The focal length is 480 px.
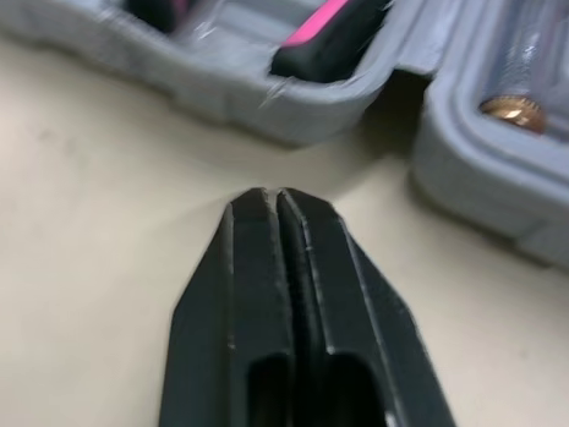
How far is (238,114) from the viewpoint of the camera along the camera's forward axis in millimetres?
104

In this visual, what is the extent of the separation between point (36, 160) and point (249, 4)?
2.60 inches

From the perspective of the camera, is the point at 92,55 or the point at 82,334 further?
the point at 92,55

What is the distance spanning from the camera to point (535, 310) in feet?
0.32

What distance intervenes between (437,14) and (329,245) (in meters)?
0.07

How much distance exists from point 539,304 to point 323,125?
56 millimetres

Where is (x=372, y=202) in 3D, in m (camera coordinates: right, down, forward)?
(0.019, -0.002, 0.106)

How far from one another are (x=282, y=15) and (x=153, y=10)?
0.03 metres

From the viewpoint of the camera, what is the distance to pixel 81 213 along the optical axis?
99 millimetres

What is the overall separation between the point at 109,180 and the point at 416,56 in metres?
0.07

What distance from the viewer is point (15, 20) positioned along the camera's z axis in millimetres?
114

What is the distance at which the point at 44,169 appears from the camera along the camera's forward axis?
0.339 feet

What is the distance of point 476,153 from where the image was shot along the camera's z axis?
9.1 centimetres

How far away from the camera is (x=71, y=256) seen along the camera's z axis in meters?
0.09

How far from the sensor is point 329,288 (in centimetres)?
6.4

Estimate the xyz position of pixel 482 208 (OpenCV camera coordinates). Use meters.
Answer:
(0.039, -0.001, 0.098)

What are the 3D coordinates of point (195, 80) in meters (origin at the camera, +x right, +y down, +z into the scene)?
(-0.019, -0.028, 0.100)

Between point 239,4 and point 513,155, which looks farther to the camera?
point 239,4

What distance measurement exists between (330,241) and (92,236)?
0.05 metres

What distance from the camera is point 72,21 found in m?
0.10
